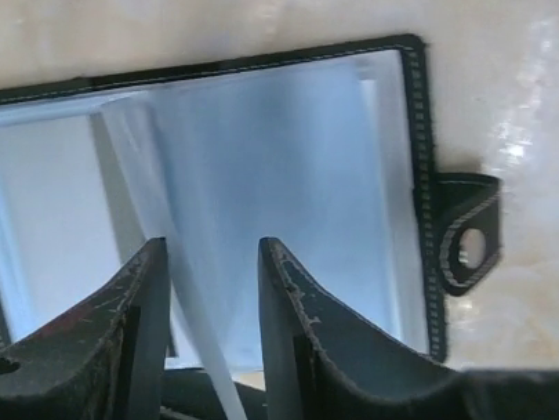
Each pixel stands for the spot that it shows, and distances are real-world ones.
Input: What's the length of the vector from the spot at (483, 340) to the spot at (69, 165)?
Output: 14.2 centimetres
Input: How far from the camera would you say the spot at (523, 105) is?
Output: 17.1 centimetres
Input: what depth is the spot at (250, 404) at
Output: 21.7 centimetres
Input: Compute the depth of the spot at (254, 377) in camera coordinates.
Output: 21.0 centimetres
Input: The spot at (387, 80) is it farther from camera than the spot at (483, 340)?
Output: no
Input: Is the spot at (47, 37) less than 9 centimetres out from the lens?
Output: no
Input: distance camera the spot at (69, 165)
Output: 18.4 centimetres
